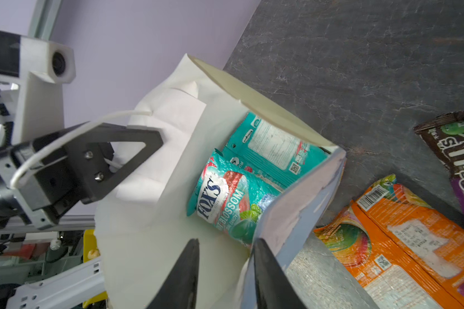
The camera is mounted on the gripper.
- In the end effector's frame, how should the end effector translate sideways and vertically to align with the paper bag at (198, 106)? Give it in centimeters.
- To center the paper bag at (198, 106) on the tool axis, the gripper moves 2.8 centimeters to the left and 3.6 centimeters up.
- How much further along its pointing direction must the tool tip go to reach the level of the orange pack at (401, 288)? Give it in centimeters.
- The orange pack at (401, 288): 5.5 centimeters.
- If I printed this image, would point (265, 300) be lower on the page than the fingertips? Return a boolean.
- True.
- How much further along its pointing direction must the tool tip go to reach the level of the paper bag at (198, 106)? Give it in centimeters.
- The paper bag at (198, 106): 11.9 centimeters.
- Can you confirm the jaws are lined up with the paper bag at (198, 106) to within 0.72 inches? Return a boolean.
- False
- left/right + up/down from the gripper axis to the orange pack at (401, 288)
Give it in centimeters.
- Move 19.1 centimeters to the right and 13.3 centimeters down.
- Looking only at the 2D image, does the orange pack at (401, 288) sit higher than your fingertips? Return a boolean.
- False.
